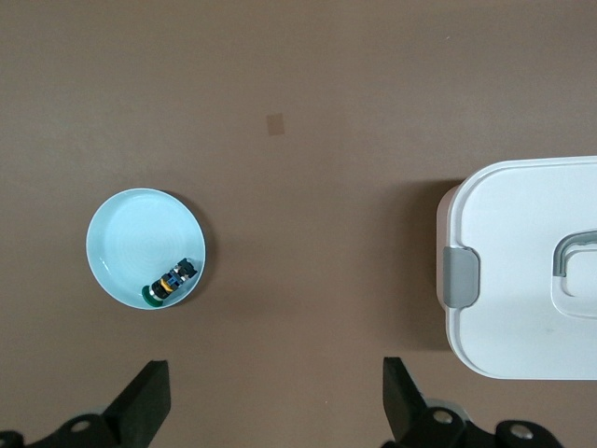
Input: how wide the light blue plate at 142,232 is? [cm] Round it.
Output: Approximately 18 centimeters.
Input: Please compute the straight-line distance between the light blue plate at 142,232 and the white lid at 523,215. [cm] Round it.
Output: Just about 51 centimeters.
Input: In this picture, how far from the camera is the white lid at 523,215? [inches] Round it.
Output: The camera is 14 inches from the white lid at 523,215.
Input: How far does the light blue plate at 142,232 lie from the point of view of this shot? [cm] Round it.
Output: It's 56 centimeters away.
